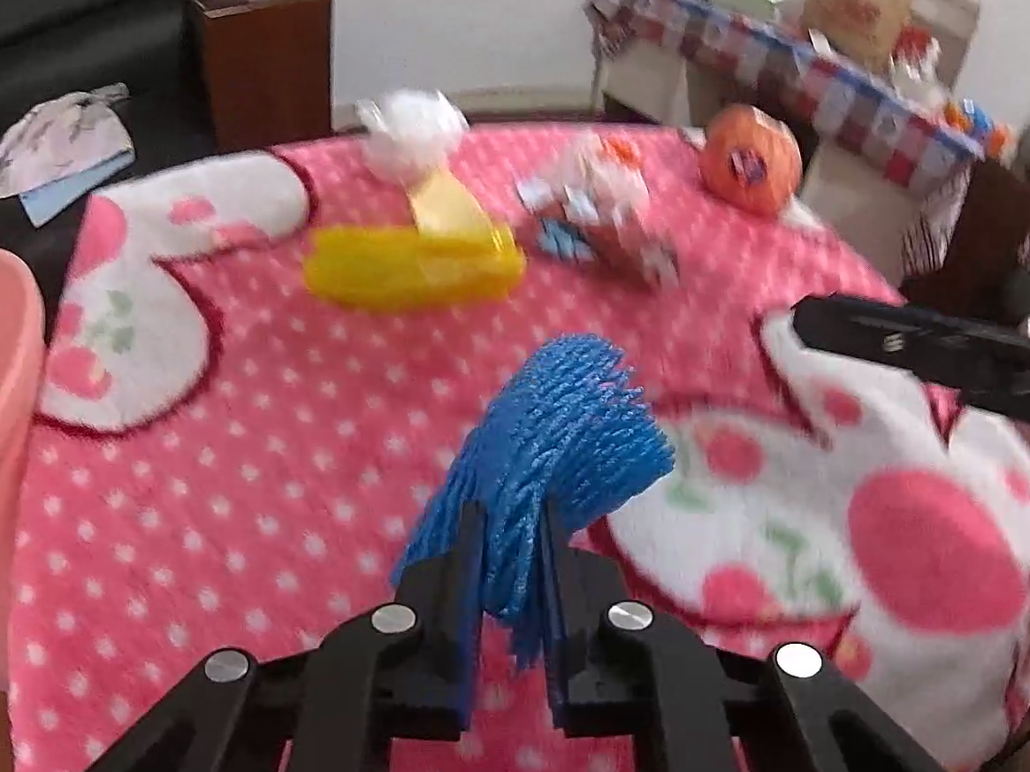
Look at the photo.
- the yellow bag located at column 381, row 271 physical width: 4 cm
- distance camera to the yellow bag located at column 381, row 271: 23 cm
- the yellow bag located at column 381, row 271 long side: 10 cm
